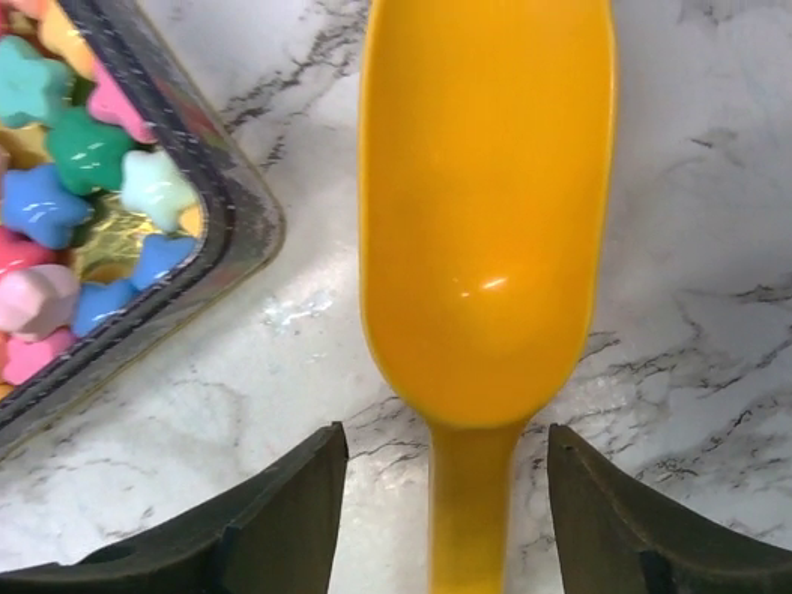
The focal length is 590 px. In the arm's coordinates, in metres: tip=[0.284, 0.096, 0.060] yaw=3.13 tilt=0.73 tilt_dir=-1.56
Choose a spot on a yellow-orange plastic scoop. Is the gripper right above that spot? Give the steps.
Yellow-orange plastic scoop: at (489, 93)
Going straight down, the gripper lands at: (446, 440)
Gap right in the picture: about 0.013 m
Gap up in the picture: about 0.083 m
Picture right, in the arm's axes = (cos(yaw), sin(yaw)) = (cos(3.13), sin(3.13)) = (-1.000, 0.012)
Picture up, in the arm's axes = (-sin(yaw), cos(yaw)) = (-0.012, -1.000)
Move = gap right * picture right + gap up * picture up = 0.013 * (-1.000, 0.012) + 0.083 * (-0.012, -1.000) = (-0.014, -0.083) m
New position = tip + move = (0.284, 0.096) + (-0.014, -0.083) = (0.270, 0.013) m
Length of the move = sqrt((-0.014)^2 + (-0.083)^2) = 0.084 m
Lined up (within 0.02 m)? 0.084 >= 0.02, so no
